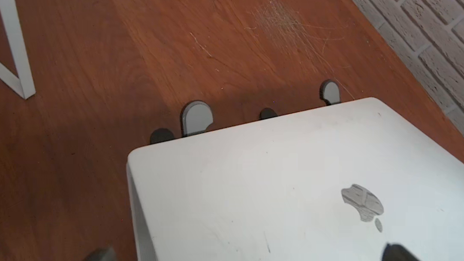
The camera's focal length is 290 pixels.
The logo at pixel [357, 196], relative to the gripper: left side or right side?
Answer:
right
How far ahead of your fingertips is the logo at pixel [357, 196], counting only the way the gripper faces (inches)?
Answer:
4.2 in
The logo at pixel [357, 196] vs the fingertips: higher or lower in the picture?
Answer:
higher
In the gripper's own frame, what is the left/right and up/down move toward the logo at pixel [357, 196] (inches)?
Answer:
right: 3.4 in, down: 3.3 in
